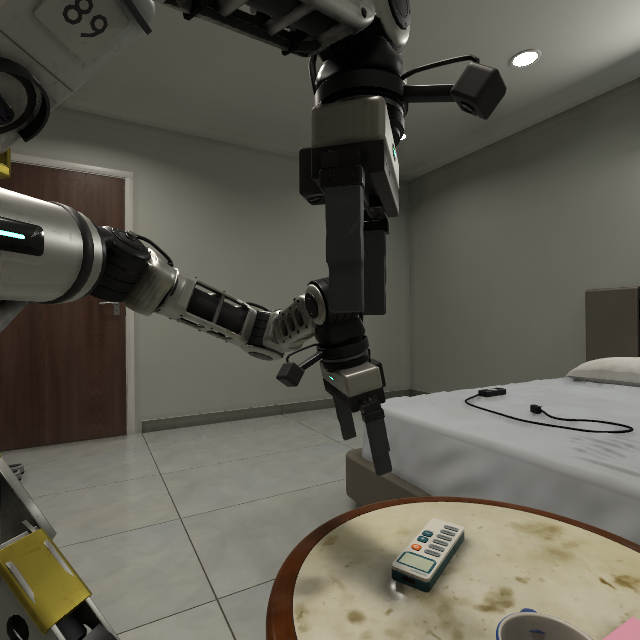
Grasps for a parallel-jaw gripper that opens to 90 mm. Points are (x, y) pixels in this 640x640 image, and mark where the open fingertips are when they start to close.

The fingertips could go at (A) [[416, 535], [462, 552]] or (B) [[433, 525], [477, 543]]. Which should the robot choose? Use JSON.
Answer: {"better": "A", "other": "off_balance"}

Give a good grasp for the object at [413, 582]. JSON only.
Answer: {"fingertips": [[403, 547], [455, 569]]}

